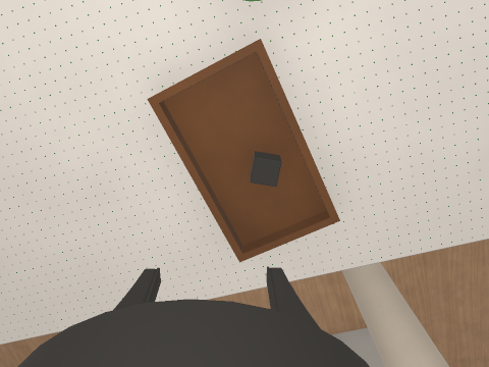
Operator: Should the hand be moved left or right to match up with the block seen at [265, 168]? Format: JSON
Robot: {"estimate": "right"}
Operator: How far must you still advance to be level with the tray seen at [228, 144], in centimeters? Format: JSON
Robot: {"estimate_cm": 15.3}
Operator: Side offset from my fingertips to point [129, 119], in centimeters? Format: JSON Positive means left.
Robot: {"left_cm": 7.1}
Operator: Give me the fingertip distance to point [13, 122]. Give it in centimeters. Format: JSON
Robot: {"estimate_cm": 23.2}
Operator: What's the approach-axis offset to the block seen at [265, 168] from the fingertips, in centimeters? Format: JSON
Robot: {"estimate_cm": 13.1}
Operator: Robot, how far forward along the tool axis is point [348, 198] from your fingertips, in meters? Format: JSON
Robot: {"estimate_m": 0.149}
